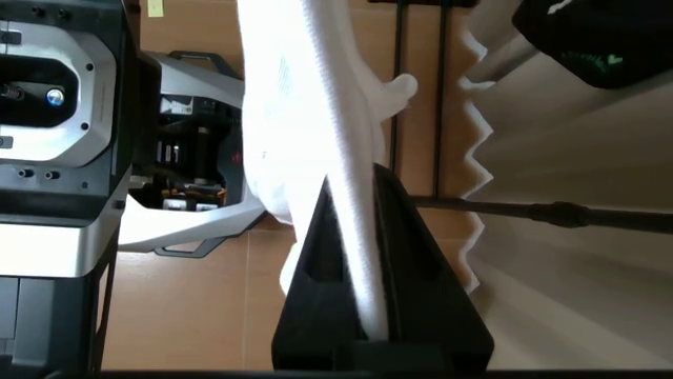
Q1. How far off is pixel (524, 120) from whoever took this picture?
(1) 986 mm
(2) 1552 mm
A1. (1) 986 mm

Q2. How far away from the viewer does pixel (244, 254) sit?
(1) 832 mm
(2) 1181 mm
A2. (2) 1181 mm

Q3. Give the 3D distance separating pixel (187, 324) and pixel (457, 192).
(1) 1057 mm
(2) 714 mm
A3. (1) 1057 mm

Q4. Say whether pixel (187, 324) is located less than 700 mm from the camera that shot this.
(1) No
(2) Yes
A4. (1) No

